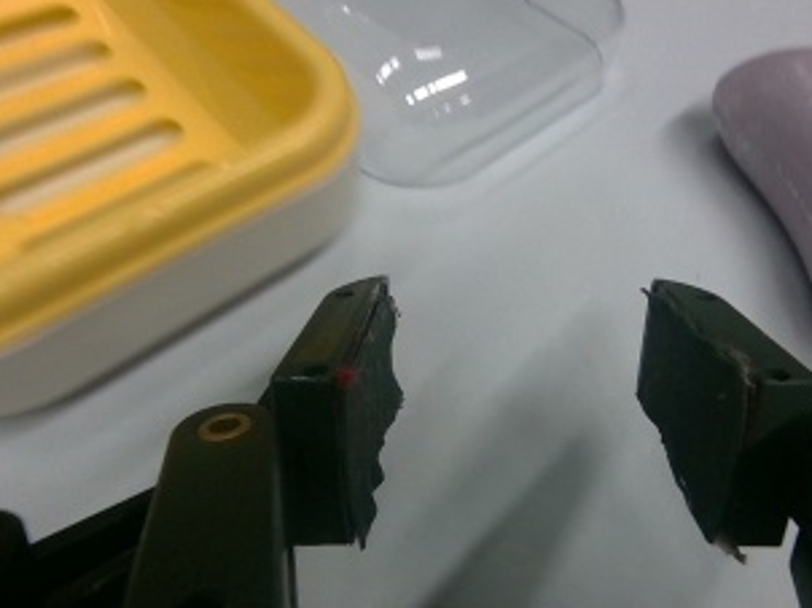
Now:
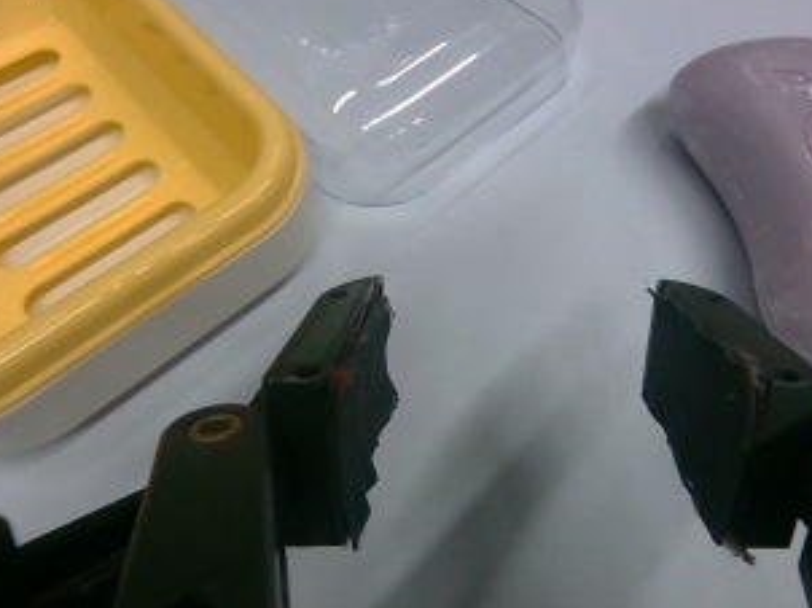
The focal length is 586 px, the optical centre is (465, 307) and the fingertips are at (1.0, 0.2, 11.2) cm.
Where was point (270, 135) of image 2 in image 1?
[321, 79]
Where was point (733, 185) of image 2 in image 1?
[787, 181]
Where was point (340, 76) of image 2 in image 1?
[385, 44]
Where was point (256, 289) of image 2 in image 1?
[290, 253]
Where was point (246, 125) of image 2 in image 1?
[294, 70]
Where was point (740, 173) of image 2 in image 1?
[797, 168]
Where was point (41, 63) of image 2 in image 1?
[58, 20]
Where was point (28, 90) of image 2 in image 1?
[40, 42]
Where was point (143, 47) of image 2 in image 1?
[180, 2]
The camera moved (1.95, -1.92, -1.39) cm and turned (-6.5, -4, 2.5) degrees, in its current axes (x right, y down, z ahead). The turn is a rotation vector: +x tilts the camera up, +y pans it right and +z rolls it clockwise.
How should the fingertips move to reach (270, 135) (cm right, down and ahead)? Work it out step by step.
Same point in image 1: (321, 79)
Lens distortion: small
Without the rotation = (321, 79) rotated by (6.5, 4, -2.5) degrees = (346, 9)
Disparity in y = 9 - 135 = -126 px
Pixels from centre = 9 - 307 = -298 px
Depth = (focal length * move down - pixels from centre * move ahead) / disparity = (586 * (-1.92) - (-298) * (-1.39)) / (-126) = (-1125.12 - 414.22) / (-126) = -1539.34 / (-126) = 12.2 cm
Right of the camera = (x - centre x) * depth / focal length = (270 - 465) * 12.2 / 586 = -4.1 cm
Down from the camera = (y - centre y) * depth / focal length = (135 - 307) * 12.2 / 586 = -3.6 cm
Offset = (right, down, depth) - fingertips = (-4.1, -3.6, 12.2) - (1.0, 0.2, 11.2) = (-5.1, -3.8, 1.0) cm
Between the fingers? no
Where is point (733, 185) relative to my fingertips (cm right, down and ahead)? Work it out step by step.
Same point in image 1: (787, 181)
Lens distortion: small
Without the rotation = (787, 181) rotated by (6.5, 4, -2.5) degrees = (847, 86)
Disparity in x = 847 - 733 = 114 px
Pixels from centre = 847 - 465 = 382 px
Depth = (focal length * move right - pixels from centre * move ahead) / disparity = (586 * 1.95 - 382 * (-1.39)) / 114 = (1142.7 - (-530.98)) / 114 = 1673.68 / 114 = 14.7 cm
Right of the camera = (x - centre x) * depth / focal length = (733 - 465) * 14.7 / 586 = 6.7 cm
Down from the camera = (y - centre y) * depth / focal length = (185 - 307) * 14.7 / 586 = -3.1 cm
Offset = (right, down, depth) - fingertips = (6.7, -3.1, 14.7) - (1.0, 0.2, 11.2) = (5.7, -3.3, 3.5) cm
Between the fingers? no
